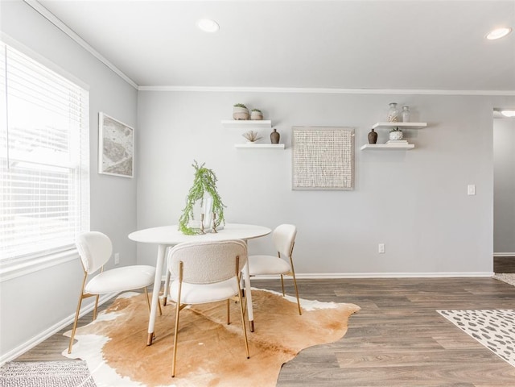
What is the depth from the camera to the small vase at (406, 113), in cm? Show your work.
Edges: (405, 105), (406, 122)
Physical size across the line of sight ≈ 21.7 cm
Size in pixels = sqrt((406 - 405)^2 + (122 - 105)^2) = 17 px
Focal length ≈ 250 px
Depth = focal length * physical size / size in pixels = 250 * 21.7 / 17 = 319.1 cm
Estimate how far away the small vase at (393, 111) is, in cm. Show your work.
Edges: (393, 102), (392, 122)
Physical size across the line of sight ≈ 25.0 cm
Size in pixels = sqrt((393 - 392)^2 + (122 - 102)^2) = 20 px
Depth = focal length * physical size / size in pixels = 250 * 25.0 / 20 = 312.5 cm
